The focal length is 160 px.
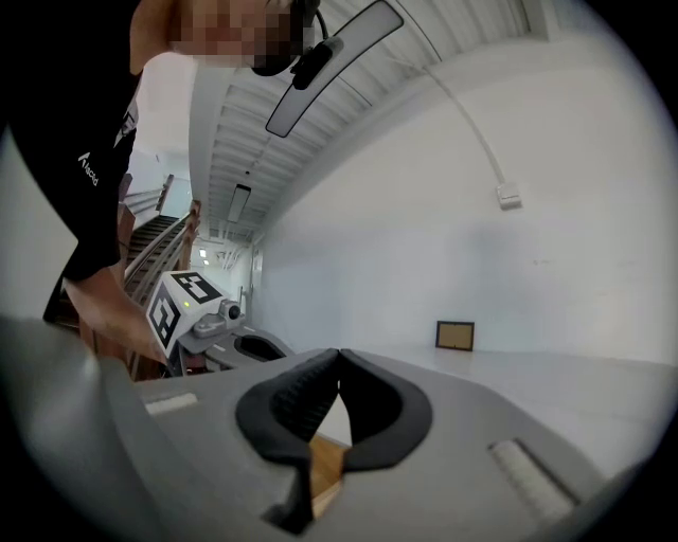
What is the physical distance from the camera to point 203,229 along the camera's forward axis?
340.1 cm

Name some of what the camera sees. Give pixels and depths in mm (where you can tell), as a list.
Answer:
- thin cable [465,116]
- white wall [423,212]: 729 mm

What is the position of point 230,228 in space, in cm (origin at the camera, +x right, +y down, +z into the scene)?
(-275.6, -103.8, 345.5)

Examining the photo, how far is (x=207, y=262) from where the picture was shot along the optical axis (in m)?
4.114

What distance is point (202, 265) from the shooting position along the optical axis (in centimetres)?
406.0

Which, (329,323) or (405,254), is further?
(329,323)

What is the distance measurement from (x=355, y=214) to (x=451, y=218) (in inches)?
25.48

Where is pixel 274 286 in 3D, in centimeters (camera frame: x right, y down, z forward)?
(-95.4, 24.4, 220.5)

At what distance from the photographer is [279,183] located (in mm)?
2249

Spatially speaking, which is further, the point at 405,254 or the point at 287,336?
the point at 287,336

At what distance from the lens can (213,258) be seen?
13.661 ft

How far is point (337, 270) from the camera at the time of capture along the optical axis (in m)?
1.182

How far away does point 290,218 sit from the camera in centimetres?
203.5

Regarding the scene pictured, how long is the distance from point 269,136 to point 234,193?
966 millimetres

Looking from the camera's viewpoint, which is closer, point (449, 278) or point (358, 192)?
point (449, 278)

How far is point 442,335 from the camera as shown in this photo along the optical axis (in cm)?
58.4

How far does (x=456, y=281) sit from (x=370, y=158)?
3.390 ft

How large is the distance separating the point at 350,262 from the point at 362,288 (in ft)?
0.717
